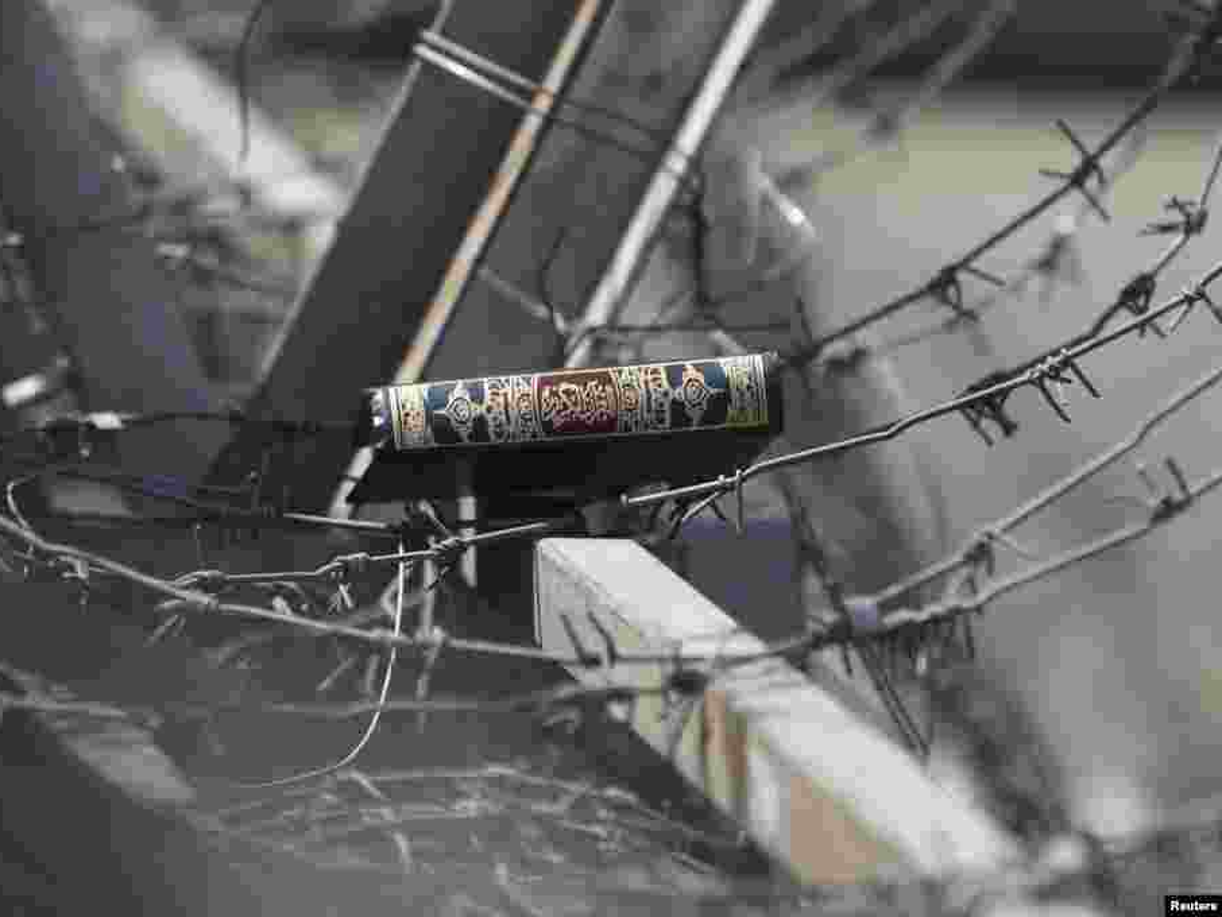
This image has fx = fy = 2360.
The book seen at 571,428 — how long is it?
Answer: about 8.0 inches
At what distance from the camera does the book seen at 571,428 appear?
Answer: about 45.4 inches
How far is the book seen at 571,428 from the metal bar seen at 760,730?
Answer: about 10.0 inches
Tell me how far into the scene the thin curved wire seen at 371,720 sits, measured from the camera.
Answer: about 47.9 inches
